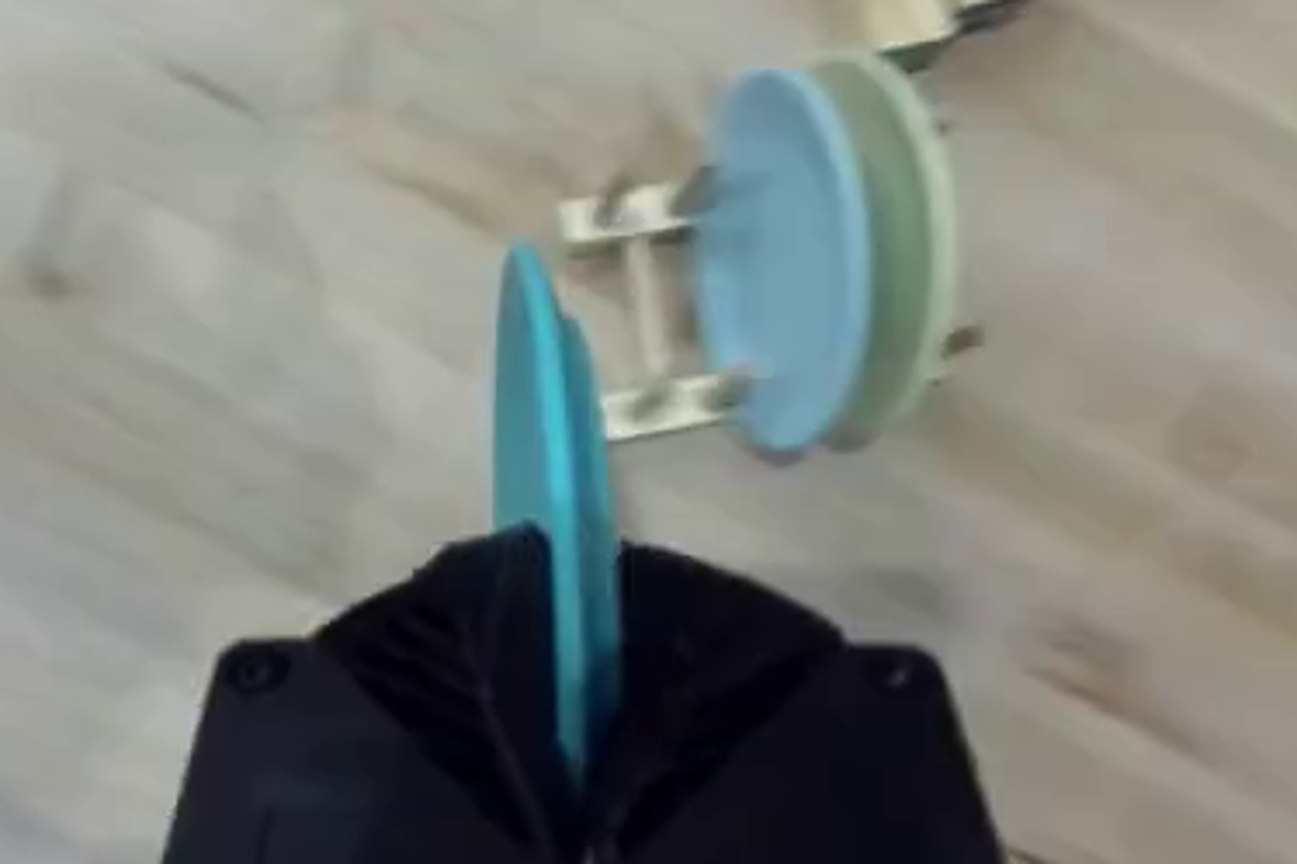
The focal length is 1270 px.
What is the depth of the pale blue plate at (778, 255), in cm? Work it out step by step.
Real size ≈ 11.0 cm
Edges: (782, 71), (782, 449)
Apparent size = 449 - 71 = 378 px
Depth = focal length × real size / apparent size = 1270 × 11.0 / 378 = 37.0 cm
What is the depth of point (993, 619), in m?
0.45
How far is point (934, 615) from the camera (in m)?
0.45
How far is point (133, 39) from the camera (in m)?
0.43
